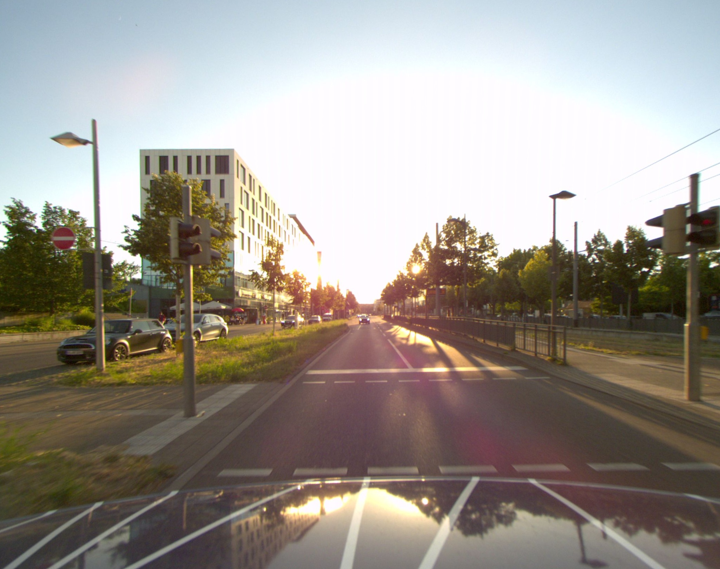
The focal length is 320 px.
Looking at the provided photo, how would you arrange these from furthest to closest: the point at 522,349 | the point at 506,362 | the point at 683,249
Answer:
the point at 522,349 > the point at 506,362 > the point at 683,249

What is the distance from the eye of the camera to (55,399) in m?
6.57

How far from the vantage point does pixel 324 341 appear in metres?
16.8

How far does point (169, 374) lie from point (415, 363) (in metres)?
6.82

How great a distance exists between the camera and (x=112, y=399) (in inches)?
256

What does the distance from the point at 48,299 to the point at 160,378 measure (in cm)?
1613

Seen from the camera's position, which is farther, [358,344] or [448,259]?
[448,259]

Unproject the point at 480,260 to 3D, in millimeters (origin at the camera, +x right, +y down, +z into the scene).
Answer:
(7337, -1382, 19452)

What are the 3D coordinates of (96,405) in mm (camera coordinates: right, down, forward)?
(-4999, 2316, 6038)

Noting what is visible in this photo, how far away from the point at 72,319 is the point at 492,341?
90.5 feet

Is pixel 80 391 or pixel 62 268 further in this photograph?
pixel 62 268

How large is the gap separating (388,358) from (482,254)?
1135cm

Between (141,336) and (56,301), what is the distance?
39.8 feet

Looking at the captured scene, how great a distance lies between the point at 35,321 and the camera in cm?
1986

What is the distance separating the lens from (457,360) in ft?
34.7

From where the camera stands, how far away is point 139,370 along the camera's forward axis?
9.27m

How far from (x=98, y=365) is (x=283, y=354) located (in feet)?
18.1

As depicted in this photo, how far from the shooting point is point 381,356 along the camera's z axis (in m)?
12.0

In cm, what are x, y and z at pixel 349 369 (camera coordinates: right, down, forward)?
(-29, 255, 934)

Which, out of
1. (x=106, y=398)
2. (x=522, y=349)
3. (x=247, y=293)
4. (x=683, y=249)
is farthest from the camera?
(x=247, y=293)

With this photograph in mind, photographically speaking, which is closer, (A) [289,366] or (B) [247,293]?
(A) [289,366]

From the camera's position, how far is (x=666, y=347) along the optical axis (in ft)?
43.2

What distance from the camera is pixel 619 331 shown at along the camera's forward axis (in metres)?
19.4
